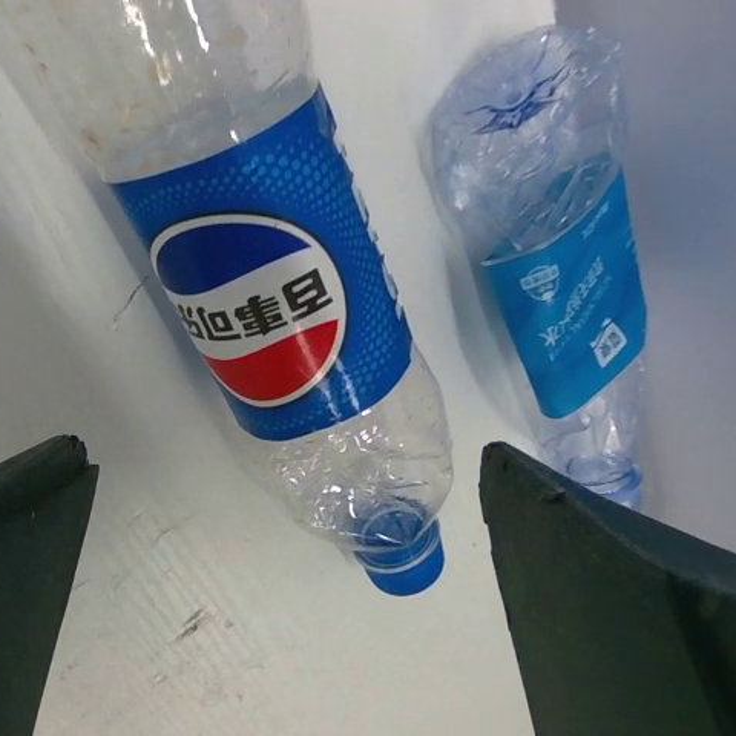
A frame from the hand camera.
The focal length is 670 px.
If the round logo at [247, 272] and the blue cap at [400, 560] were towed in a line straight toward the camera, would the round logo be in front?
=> Yes.
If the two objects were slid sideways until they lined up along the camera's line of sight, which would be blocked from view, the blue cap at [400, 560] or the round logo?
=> The blue cap.
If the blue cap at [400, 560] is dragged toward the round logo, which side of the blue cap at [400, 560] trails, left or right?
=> Right.
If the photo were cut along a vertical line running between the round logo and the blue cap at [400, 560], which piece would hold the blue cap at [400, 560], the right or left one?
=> Right.
